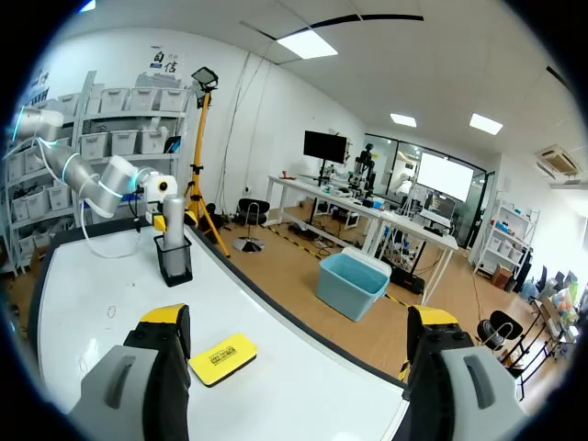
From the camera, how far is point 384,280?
1.5 meters

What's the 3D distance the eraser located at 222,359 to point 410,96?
3.9 meters

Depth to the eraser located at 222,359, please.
0.2 meters

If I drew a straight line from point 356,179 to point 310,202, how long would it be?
1.5 meters

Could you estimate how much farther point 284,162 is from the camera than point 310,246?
0.9 meters

